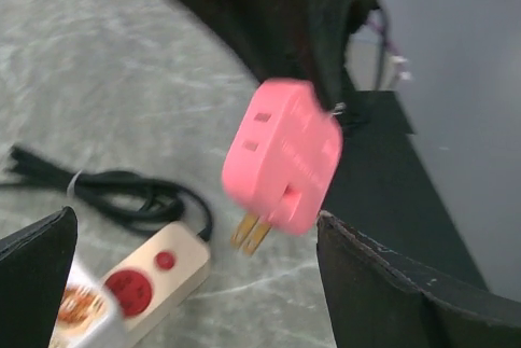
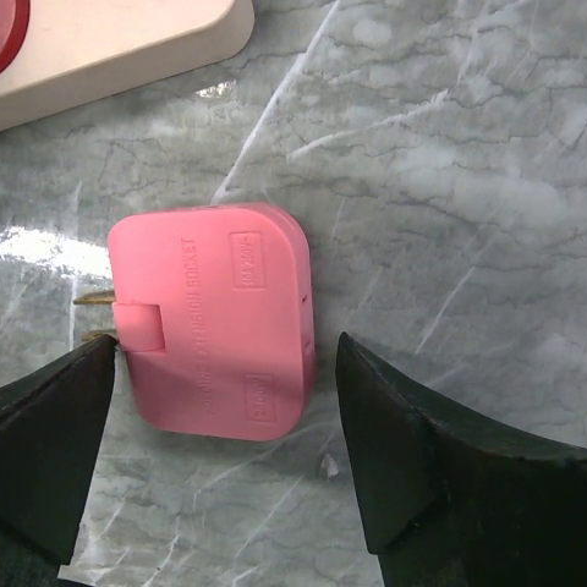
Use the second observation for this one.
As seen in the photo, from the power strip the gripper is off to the right.
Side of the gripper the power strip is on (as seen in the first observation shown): left
